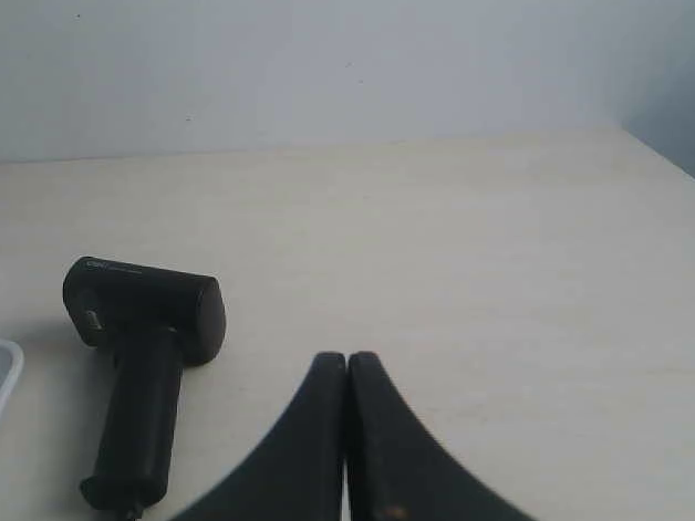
Would you say the point at <682, 143> or the point at <567, 274> is farther from the camera?
Options: the point at <567, 274> | the point at <682, 143>
=> the point at <682, 143>
Quick one: the point at <355, 195> or the point at <334, 414>, which is farther out from the camera?
Options: the point at <355, 195> | the point at <334, 414>
=> the point at <355, 195>
Looking at this photo, what's the depth of the point at <470, 153>?
Options: 244cm | 67cm | 128cm
=> 67cm
the depth at the point at <324, 196>?
Options: 278cm | 127cm | 58cm
=> 58cm
Taking 90cm as the threshold, is the point at <607, 157> beyond it from the camera?
Options: Yes | No
=> No
If you stretched a string from the point at <355, 195> straight to the point at <607, 157>, how long would it be?
Options: 10cm | 21cm | 14cm | 31cm
=> 31cm
Based on this photo, what's the distance between the point at <682, 143> and the point at <567, 274>?
Options: 76cm | 137cm | 42cm | 24cm
=> 42cm
what's the real distance the point at <324, 196> to the point at <334, 414>
Options: 50cm | 16cm | 29cm
=> 50cm
